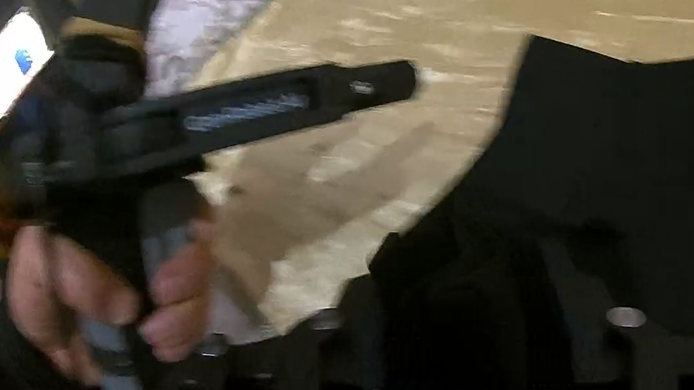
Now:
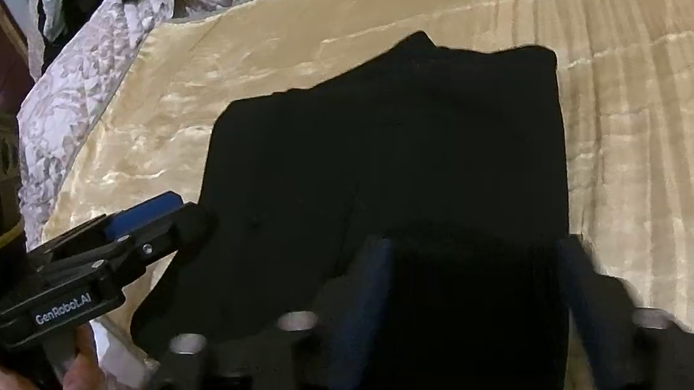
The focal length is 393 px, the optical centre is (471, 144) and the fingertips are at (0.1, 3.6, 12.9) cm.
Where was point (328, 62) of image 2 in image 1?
[617, 40]
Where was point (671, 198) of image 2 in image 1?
out of view
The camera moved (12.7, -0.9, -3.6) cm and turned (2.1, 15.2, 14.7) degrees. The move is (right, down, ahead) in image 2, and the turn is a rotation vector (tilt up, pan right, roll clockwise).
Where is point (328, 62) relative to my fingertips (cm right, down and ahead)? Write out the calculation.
Same point in image 1: (617, 40)
Lens distortion: too large to triangulate
Depth by eye ≈ 29.9 cm
Right of the camera ≈ -11.6 cm
Down from the camera ≈ -6.6 cm
From the fingertips = (right, down, depth) - fingertips = (-11.6, -6.6, 29.9) - (0.1, 3.6, 12.9) = (-11.7, -10.2, 17.0) cm
Would the fingertips close on that exact spot? no
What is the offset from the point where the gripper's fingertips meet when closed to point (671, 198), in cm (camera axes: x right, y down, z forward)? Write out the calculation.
Same point in image 1: out of view, so can't triangulate
Depth by eye ≈ 13.6 cm
Right of the camera ≈ 7.7 cm
Down from the camera ≈ 2.1 cm
From the fingertips = (right, down, depth) - fingertips = (7.7, 2.1, 13.6) - (0.1, 3.6, 12.9) = (7.6, -1.5, 0.7) cm
Would the fingertips close on that exact spot? no
